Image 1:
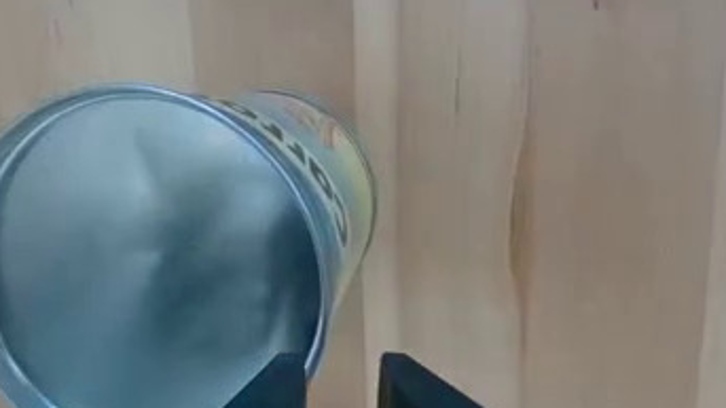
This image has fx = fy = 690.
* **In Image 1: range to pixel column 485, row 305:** 8.1 in
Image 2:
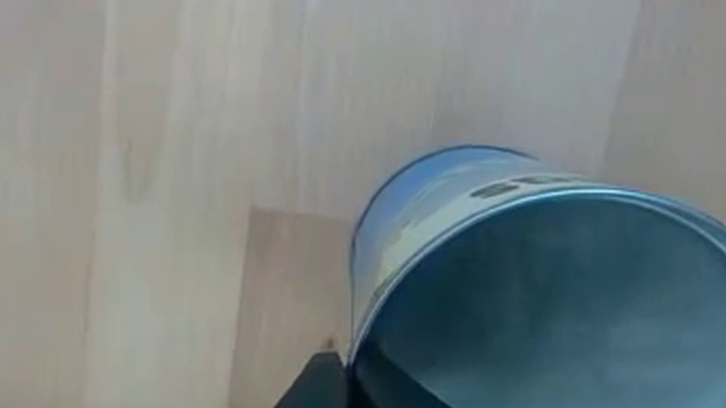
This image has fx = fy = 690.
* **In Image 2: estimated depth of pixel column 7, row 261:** 7.8 in
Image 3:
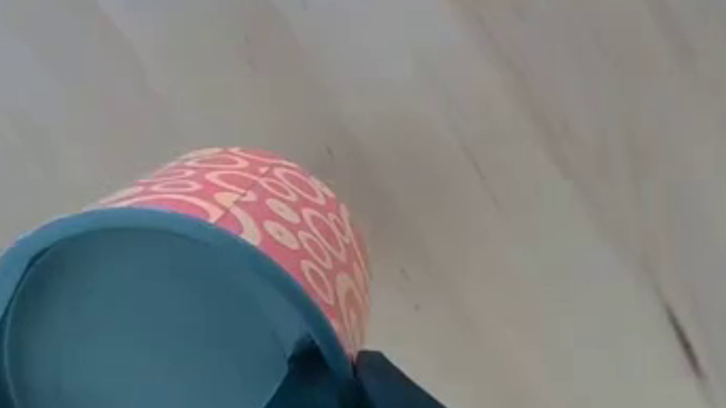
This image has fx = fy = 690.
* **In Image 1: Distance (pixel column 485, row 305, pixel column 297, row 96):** 3.2 in
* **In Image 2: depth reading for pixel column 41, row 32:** 7.4 in
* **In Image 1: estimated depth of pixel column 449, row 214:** 8.0 in
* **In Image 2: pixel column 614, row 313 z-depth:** 4.9 in
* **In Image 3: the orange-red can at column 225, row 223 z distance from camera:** 3.8 in
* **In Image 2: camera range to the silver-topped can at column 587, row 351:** 5.0 in
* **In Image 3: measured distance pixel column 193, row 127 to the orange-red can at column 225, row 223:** 5.5 in
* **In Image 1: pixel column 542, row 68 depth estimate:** 7.7 in
